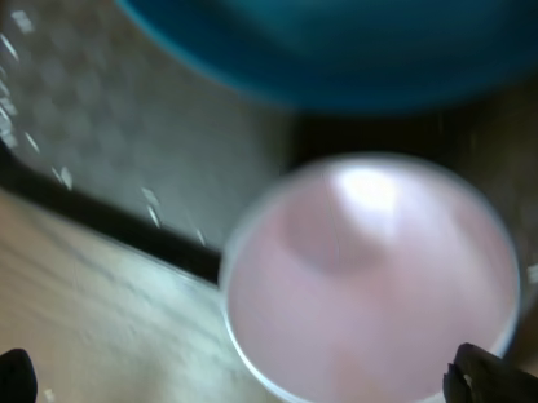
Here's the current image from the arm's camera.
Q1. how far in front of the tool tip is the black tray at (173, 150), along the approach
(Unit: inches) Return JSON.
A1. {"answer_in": 5}

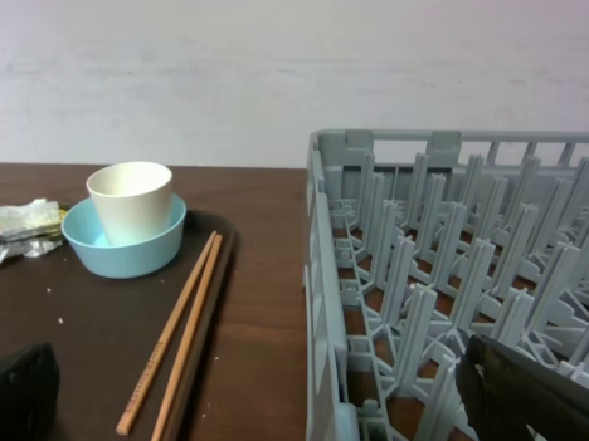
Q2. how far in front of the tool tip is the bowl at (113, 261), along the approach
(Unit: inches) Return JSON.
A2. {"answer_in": 10}

